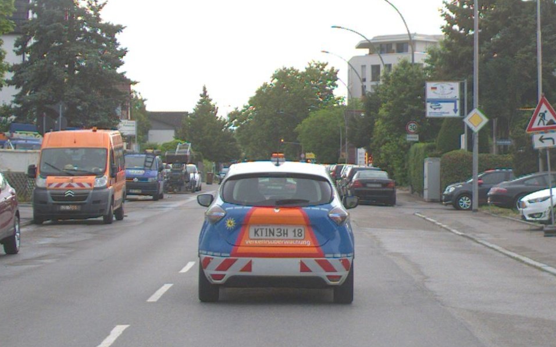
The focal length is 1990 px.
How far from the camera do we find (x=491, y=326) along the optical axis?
19.1m

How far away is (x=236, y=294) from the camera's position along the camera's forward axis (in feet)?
75.2

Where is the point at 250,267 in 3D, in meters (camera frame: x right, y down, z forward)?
(-0.28, 0.97, 20.83)

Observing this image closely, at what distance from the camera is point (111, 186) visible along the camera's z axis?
51631 millimetres

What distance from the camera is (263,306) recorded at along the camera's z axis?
21076mm

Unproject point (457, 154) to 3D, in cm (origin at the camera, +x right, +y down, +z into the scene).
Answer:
(713, -75, 7902)

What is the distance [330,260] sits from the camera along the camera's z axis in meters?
20.8

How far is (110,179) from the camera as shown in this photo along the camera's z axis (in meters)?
51.7

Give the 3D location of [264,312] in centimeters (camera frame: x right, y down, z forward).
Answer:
(-14, 141, 2033)

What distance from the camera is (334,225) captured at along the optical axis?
20902 millimetres

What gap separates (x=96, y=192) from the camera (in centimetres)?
5173

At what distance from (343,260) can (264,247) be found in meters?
0.83

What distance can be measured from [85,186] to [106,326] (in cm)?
3327

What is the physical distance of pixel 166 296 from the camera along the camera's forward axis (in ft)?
74.2
